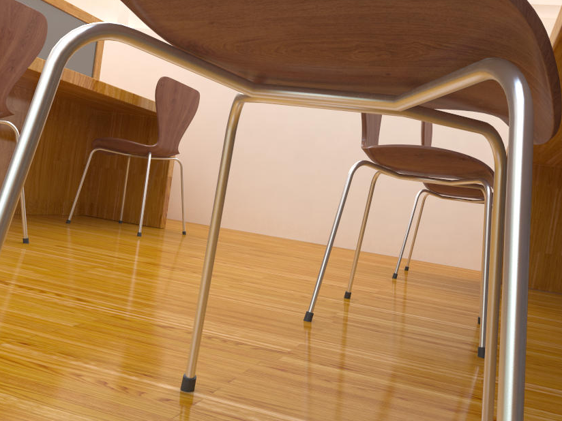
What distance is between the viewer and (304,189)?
143 inches

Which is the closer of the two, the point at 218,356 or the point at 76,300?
the point at 218,356

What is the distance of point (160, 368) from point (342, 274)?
4.80 ft

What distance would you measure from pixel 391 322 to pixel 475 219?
82.2 inches

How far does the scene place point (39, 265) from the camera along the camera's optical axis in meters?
1.51

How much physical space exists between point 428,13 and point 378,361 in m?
0.80

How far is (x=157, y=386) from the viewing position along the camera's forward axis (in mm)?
756

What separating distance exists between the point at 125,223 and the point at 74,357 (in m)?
2.34

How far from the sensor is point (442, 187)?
7.65 feet

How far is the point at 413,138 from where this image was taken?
344 centimetres

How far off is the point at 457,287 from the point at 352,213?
1.24 m

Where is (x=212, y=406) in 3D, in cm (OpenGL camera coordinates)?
(-8, -23, -71)

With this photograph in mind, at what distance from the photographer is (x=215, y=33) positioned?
1.31 feet

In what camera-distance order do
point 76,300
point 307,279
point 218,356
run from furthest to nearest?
point 307,279 > point 76,300 > point 218,356

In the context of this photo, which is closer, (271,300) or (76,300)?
(76,300)

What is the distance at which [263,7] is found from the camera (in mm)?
356

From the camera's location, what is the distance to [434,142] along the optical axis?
340cm

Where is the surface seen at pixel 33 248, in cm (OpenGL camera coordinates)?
(-72, -11, -178)

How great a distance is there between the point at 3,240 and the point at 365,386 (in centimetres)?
62

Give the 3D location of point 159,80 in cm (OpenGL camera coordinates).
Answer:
(-51, 54, -255)

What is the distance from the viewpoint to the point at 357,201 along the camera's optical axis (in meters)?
3.53

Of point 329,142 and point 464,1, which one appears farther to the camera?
point 329,142

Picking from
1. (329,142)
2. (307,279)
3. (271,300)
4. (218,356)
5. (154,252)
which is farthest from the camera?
(329,142)
